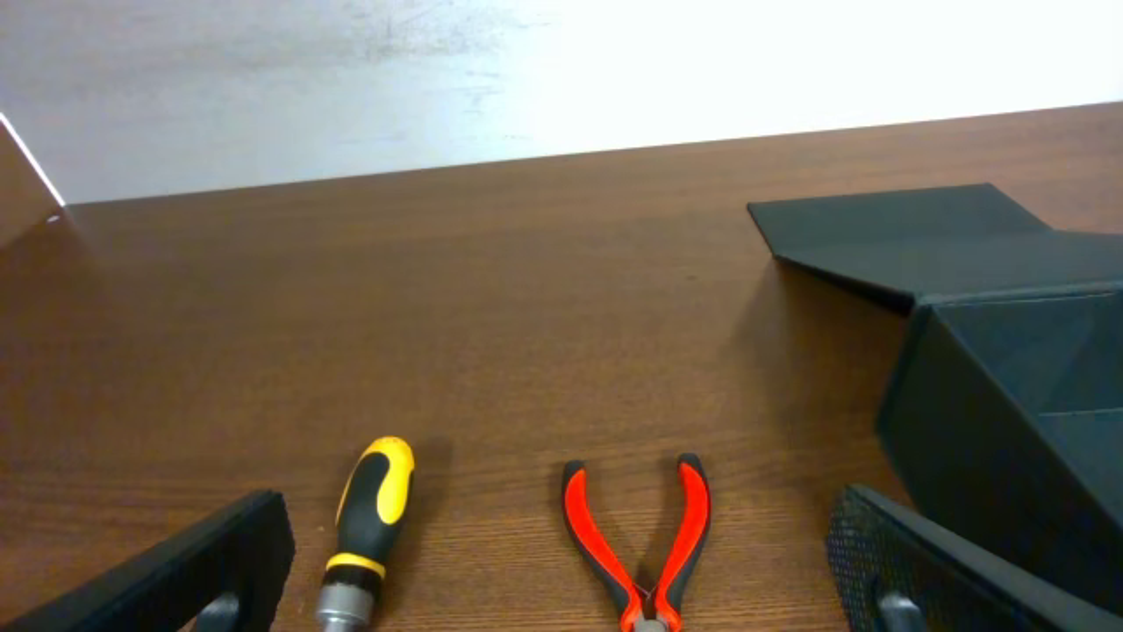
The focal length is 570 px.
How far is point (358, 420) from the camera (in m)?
0.329
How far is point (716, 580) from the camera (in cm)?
24.0
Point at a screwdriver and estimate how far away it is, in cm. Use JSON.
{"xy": [376, 492], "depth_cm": 25.3}
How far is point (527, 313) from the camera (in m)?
0.394
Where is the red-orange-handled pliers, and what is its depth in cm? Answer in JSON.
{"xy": [669, 590], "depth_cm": 22.7}
